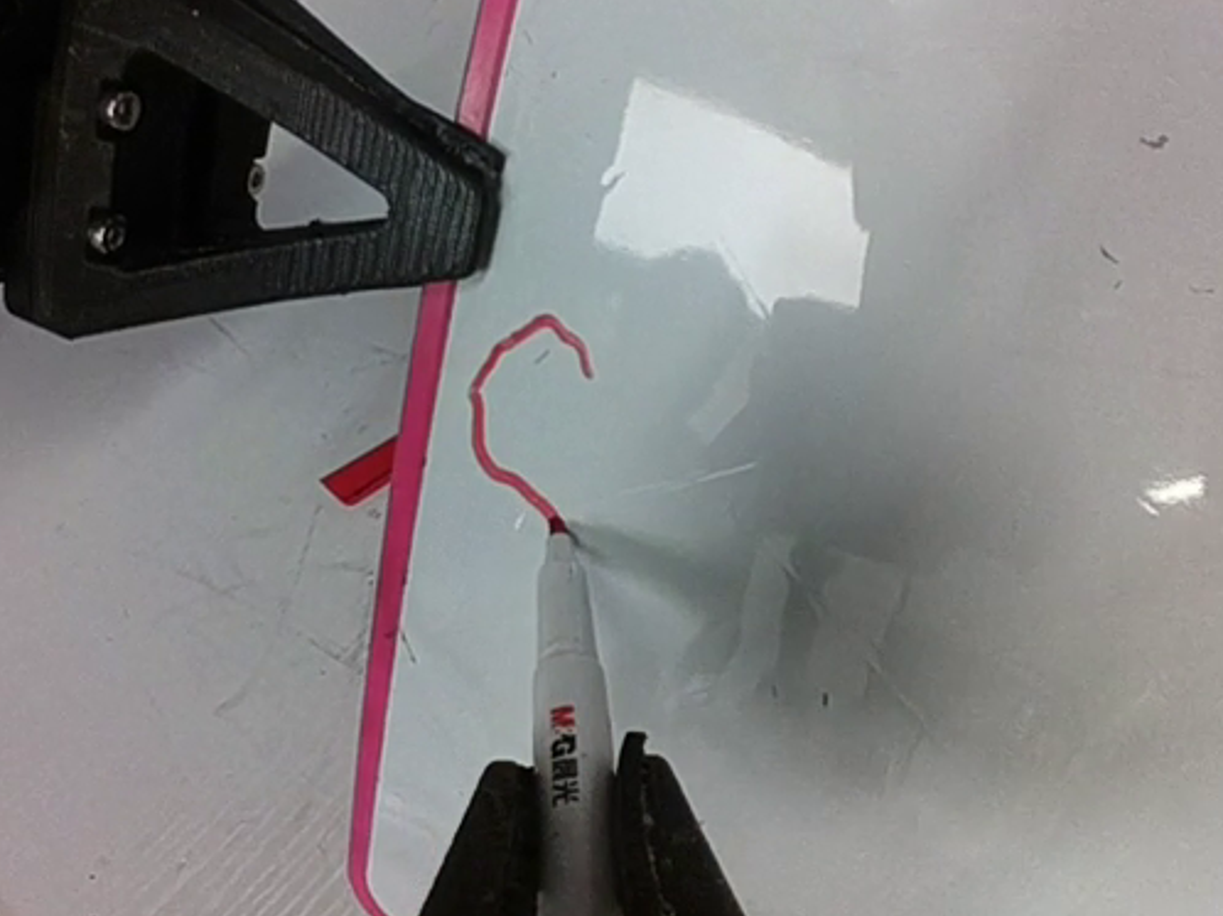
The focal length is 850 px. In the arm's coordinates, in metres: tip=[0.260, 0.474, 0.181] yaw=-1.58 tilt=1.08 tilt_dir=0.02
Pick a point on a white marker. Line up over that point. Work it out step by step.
White marker: pixel (563, 679)
Going straight down, the gripper lands at: (620, 853)
Gap right in the image ≈ -0.004 m
Gap up in the image ≈ 0.016 m
Image right, in the arm's axes = (cos(yaw), sin(yaw)) = (cos(-1.58), sin(-1.58)) = (-0.009, -1.000)
Image up, in the arm's axes = (-sin(yaw), cos(yaw)) = (1.000, -0.009)
Move = gap right * image right + gap up * image up = -0.004 * (-0.009, -1.000) + 0.016 * (1.000, -0.009) = (0.016, 0.004) m
Target = tip + move = (0.260, 0.474) + (0.016, 0.004) = (0.276, 0.478) m
Distance to move = sqrt(0.016^2 + 0.004^2) = 0.016 m
Lined up to begin with (within 0.02 m)? 0.016 < 0.02, so yes
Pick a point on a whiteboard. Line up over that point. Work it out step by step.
Whiteboard: pixel (1035, 320)
Going straight down, the gripper lands at: (620, 853)
Gap right in the image ≈ 0.066 m
Gap up in the image ≈ 0.055 m
Image right, in the arm's axes = (cos(yaw), sin(yaw)) = (cos(-1.58), sin(-1.58)) = (-0.009, -1.000)
Image up, in the arm's axes = (-sin(yaw), cos(yaw)) = (1.000, -0.009)
Move = gap right * image right + gap up * image up = 0.066 * (-0.009, -1.000) + 0.055 * (1.000, -0.009) = (0.054, -0.066) m
Target = tip + move = (0.260, 0.474) + (0.054, -0.066) = (0.314, 0.408) m
Distance to move = sqrt(0.054^2 + (-0.066)^2) = 0.085 m
Lined up to begin with (within 0.02 m)? 0.085 >= 0.02, so no
